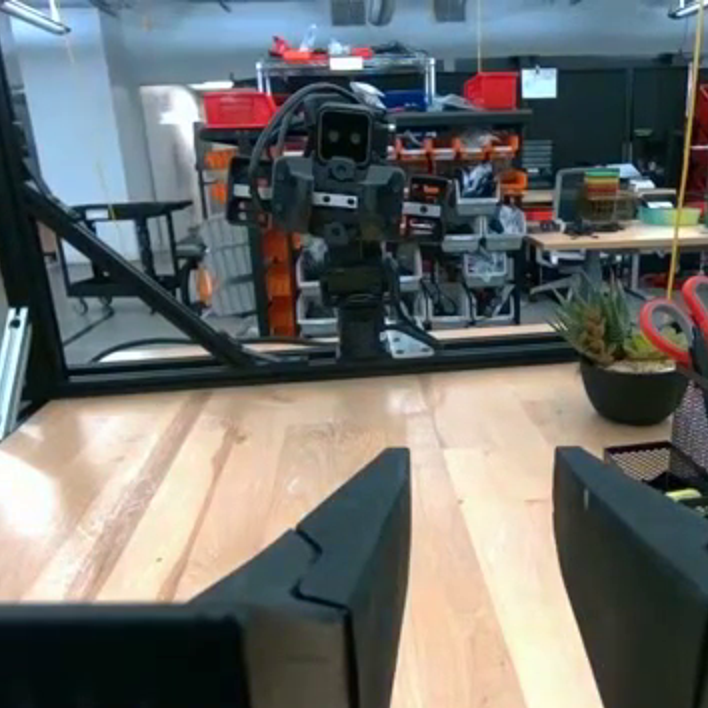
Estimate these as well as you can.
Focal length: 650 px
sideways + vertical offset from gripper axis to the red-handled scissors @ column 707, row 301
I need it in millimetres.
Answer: right: 206 millimetres / down: 69 millimetres
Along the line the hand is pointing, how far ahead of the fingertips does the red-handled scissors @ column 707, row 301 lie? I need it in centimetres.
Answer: roughly 36.6 centimetres
